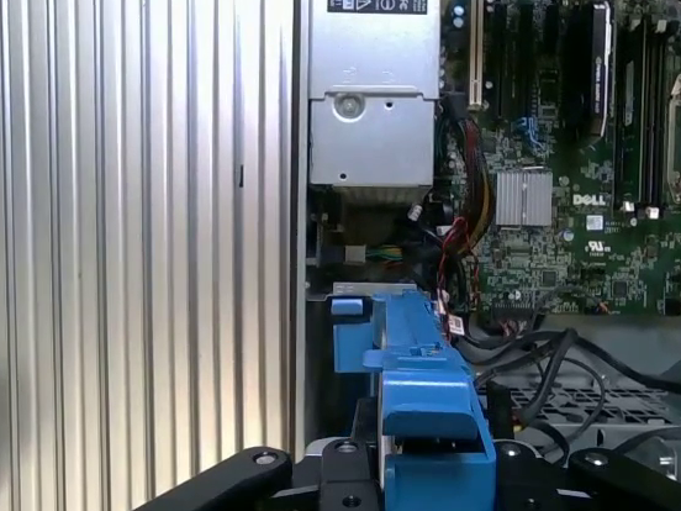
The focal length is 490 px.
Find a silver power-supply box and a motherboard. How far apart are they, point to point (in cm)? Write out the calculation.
Silver power-supply box: at (376, 15), depth ≈ 24.3 cm
Motherboard: at (612, 83), depth ≈ 31.8 cm
Gap across the image ≈ 15.6 cm
Depth gap = 31.8 − 24.3 = 7.5 cm
Total distance = √(gap across the image² + depth gap²) = √(15.6² + 7.5²) = 17.3 cm
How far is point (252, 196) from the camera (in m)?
0.412
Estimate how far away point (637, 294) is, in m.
0.394
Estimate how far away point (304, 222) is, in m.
0.242
